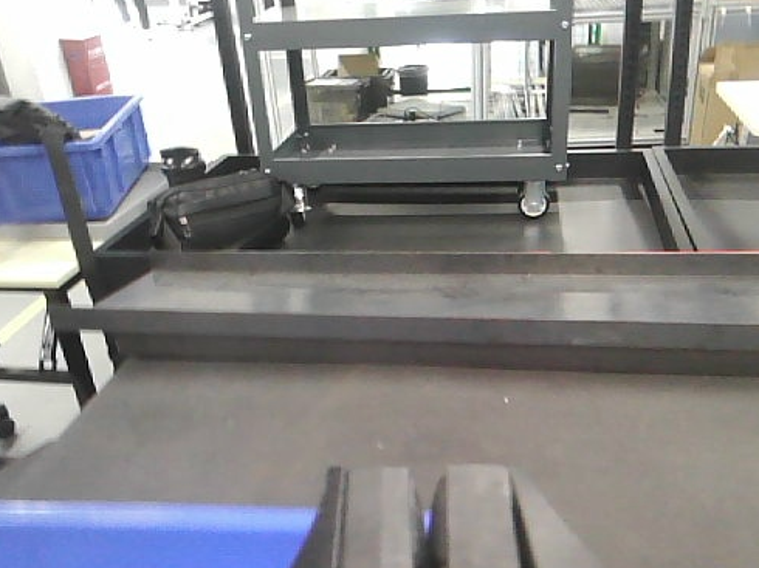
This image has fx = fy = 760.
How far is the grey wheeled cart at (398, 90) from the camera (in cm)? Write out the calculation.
True size ≈ 66.9 cm
Edge pixels: (248, 90), (569, 90)
Apparent size = 569 - 248 = 321 px
Distance = focal length * true size / apparent size = 760 * 66.9 / 321 = 158.4 cm
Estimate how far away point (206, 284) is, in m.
1.235
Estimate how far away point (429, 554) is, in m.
0.091
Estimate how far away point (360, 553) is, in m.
0.089
